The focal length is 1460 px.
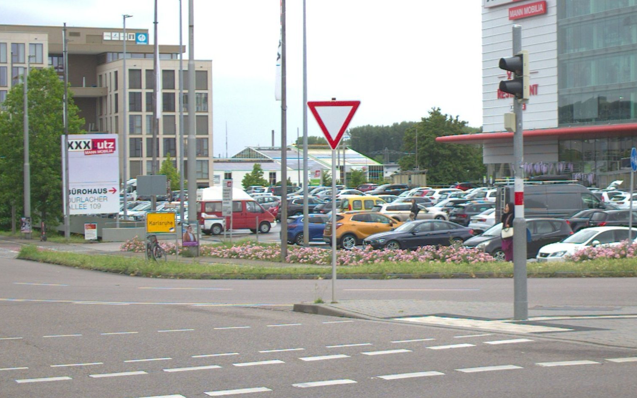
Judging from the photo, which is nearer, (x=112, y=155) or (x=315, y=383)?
(x=315, y=383)

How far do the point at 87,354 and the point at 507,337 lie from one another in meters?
4.55

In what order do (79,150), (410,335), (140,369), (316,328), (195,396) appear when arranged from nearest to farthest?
(195,396), (140,369), (410,335), (316,328), (79,150)

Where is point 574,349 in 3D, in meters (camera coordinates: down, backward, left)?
(1.43, -13.89, -2.44)

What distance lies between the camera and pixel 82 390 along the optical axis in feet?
41.5

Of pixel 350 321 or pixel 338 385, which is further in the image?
pixel 350 321

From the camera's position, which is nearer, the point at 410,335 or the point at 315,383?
the point at 315,383

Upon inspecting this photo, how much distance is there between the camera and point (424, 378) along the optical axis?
12203 millimetres

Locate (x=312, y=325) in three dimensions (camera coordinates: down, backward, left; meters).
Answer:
(1.64, -19.08, 0.08)

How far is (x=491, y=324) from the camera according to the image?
17798 millimetres

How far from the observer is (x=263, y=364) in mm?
14009

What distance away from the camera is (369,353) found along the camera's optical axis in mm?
14647

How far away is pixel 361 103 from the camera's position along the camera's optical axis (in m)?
21.5

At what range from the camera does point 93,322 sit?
69.3 ft

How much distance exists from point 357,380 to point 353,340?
412cm

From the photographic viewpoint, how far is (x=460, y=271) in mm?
33045

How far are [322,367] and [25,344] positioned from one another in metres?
5.36

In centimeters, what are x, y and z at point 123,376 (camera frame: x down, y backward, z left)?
(162, -1352, 179)

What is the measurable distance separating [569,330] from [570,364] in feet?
12.1

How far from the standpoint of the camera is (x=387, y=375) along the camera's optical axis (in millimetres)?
12462

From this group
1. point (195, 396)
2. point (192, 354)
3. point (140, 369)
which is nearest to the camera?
point (195, 396)

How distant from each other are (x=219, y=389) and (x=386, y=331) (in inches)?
223

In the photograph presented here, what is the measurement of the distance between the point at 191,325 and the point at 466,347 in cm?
603
